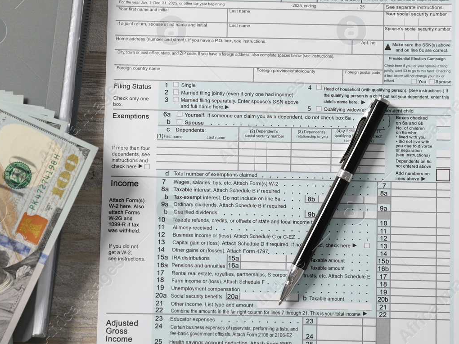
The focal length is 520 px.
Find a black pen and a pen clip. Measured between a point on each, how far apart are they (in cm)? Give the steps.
Black pen: pixel (335, 191), depth ≈ 31.9 cm
Pen clip: pixel (354, 137), depth ≈ 32.5 cm
Gap across the image ≈ 3.5 cm
Depth gap = 32.5 - 31.9 = 0.6 cm
Distance = √(gap across the image² + depth gap²) = √(3.5² + 0.6²) = 3.6 cm
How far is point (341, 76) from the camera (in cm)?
33.0
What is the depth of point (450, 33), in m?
0.330
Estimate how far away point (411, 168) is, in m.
0.326
